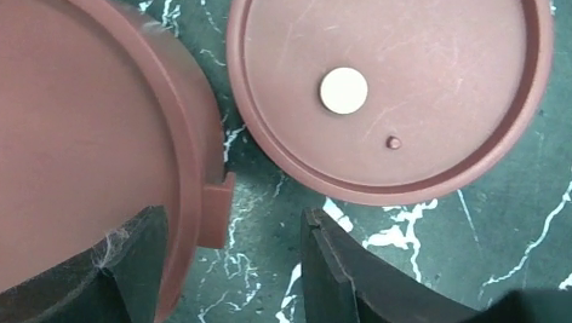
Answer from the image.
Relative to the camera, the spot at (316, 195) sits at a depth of 262 mm.
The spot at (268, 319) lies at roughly 274 mm from the camera.
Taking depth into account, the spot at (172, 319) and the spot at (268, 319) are 51 mm apart.
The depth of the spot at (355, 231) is 266 mm.
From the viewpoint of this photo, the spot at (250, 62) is 245 mm away.
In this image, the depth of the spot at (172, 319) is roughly 275 mm.
